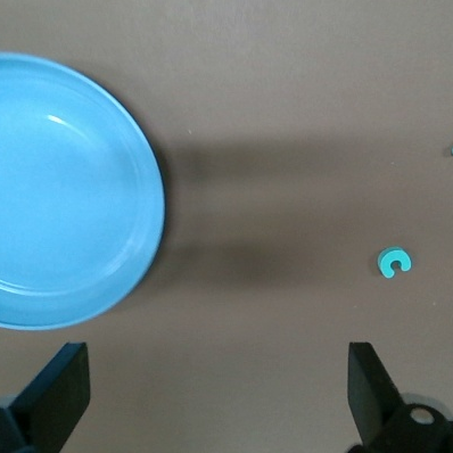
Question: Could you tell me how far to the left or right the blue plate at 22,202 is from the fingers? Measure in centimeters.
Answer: left: 15.5cm

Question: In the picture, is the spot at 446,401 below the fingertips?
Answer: yes

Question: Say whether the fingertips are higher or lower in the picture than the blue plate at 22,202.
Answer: lower

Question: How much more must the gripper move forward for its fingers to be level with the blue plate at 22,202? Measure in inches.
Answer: 6.4in

